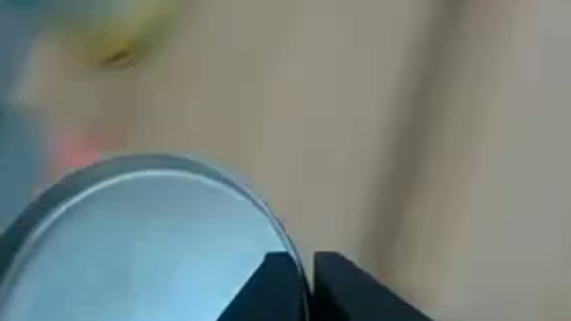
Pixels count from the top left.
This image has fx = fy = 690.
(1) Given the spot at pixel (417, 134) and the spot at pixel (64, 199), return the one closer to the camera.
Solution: The spot at pixel (64, 199).
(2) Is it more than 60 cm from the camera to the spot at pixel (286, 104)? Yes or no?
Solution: No.
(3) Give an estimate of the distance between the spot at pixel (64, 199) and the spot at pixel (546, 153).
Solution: Roughly 23.0 cm.
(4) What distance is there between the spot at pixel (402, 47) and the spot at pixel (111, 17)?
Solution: Roughly 12.5 cm.
